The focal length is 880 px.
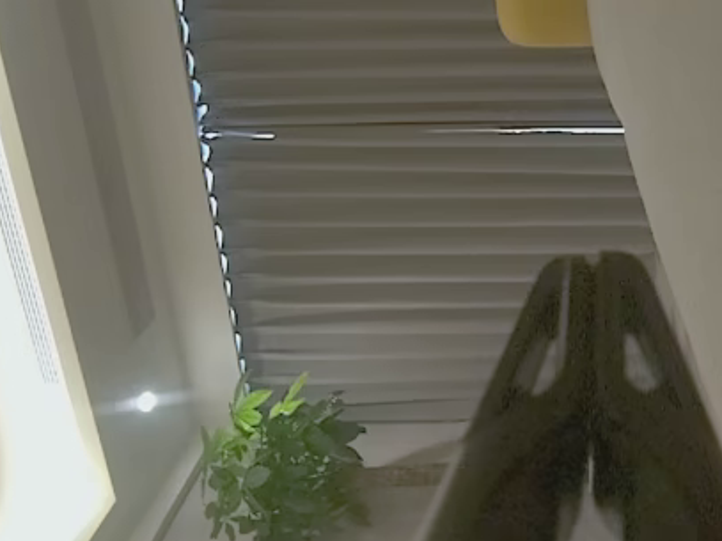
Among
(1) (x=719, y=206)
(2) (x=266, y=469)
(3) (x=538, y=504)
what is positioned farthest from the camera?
(2) (x=266, y=469)

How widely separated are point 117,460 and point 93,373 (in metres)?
0.44

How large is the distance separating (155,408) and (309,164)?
137.7cm

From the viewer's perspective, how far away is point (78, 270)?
396.8 centimetres

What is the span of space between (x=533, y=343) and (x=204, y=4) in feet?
13.59

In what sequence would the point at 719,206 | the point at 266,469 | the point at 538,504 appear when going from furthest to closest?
the point at 266,469 > the point at 719,206 > the point at 538,504

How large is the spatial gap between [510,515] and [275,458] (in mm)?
3855

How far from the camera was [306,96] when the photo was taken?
4.06 m

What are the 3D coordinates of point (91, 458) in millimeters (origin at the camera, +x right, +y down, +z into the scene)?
(-1027, 736, 3868)

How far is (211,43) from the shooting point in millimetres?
4071

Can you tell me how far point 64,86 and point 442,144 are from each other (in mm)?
1534

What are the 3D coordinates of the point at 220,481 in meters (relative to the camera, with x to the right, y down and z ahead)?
(-0.558, 0.882, 3.992)

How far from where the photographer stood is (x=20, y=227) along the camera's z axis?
11.203 feet

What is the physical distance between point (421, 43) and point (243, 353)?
5.946 ft

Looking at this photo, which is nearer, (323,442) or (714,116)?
(714,116)

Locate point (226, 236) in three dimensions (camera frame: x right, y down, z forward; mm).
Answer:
(-611, -166, 4426)

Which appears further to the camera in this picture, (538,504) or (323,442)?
(323,442)

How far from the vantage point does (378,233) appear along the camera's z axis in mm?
4247

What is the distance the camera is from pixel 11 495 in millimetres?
3430

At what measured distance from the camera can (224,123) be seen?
4.19 metres

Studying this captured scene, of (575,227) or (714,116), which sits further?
(575,227)

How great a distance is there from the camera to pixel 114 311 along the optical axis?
4.22m

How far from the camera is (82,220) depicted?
13.066ft
